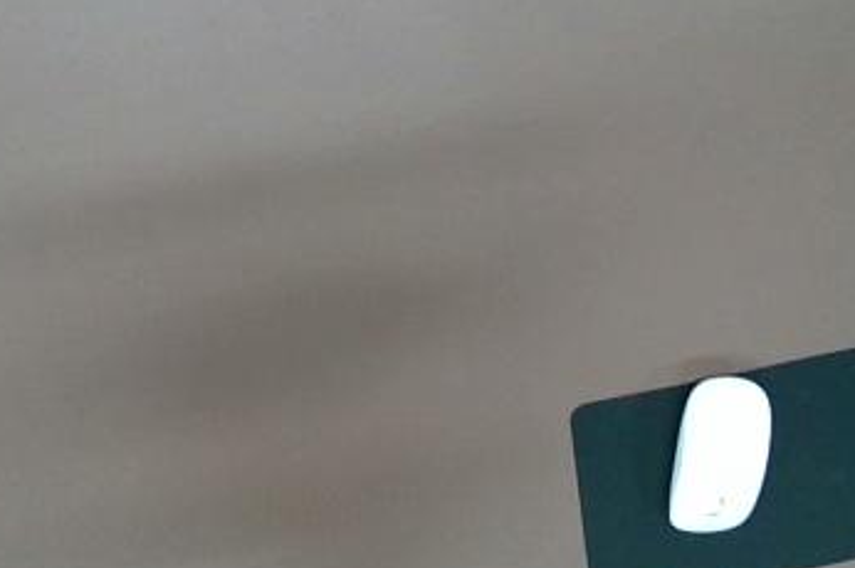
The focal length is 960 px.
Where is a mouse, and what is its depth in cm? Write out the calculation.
Location: (720, 455)
Endpoints: (675, 449), (768, 462)
Apparent span = sqrt((768 - 675)^2 + (462 - 449)^2) = 94 px
Real span ≈ 6.2 cm
Depth = focal length * real span / apparent span = 960 * 6.2 / 94 = 63.3 cm
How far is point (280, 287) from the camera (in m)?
0.581
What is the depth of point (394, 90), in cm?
55.0
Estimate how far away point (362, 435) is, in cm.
61.4
